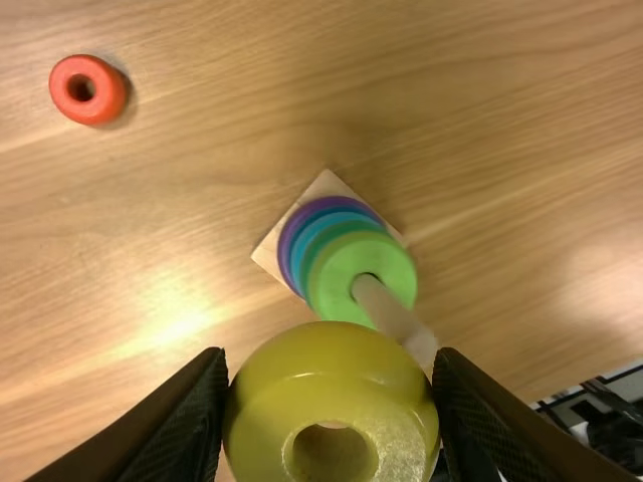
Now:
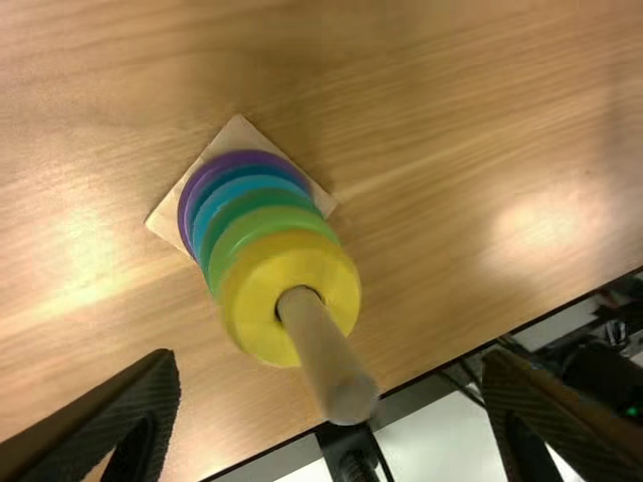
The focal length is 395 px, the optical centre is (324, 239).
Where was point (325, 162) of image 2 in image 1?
[398, 207]
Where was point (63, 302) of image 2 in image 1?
[187, 325]
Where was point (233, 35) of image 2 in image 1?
[323, 111]
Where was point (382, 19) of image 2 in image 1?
[444, 88]
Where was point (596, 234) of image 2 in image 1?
out of view
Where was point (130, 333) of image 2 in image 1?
[235, 355]
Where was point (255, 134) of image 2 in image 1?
[340, 183]
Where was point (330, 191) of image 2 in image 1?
[403, 232]
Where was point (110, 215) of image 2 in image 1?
[225, 253]
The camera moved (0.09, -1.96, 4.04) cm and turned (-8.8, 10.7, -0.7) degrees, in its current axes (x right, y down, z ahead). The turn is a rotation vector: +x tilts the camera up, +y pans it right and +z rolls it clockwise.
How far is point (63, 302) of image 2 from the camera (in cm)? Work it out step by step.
Same point in image 1: (187, 325)
Lens distortion: small
Corrected for the turn = (187, 325) rotated by (8.8, -10.7, 0.7) degrees = (101, 265)
Disparity in x = 101 - 63 = 38 px
Pixels from centre = 101 - 324 = -223 px
Depth = (focal length * move right - pixels from centre * move ahead) / disparity = (395 * 0.09 - (-223) * 4.04) / 38 = (35.55 - (-900.92)) / 38 = 936.47 / 38 = 24.6 cm
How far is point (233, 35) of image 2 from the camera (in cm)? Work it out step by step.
Same point in image 1: (323, 111)
Lens distortion: small
Corrected for the turn = (323, 111) rotated by (8.8, -10.7, 0.7) degrees = (248, 36)
Disparity in x = 248 - 233 = 15 px
Pixels from centre = 248 - 324 = -76 px
Depth = (focal length * move right - pixels from centre * move ahead) / disparity = (395 * 0.09 - (-76) * 4.04) / 15 = (35.55 - (-307.04)) / 15 = 342.59 / 15 = 22.8 cm
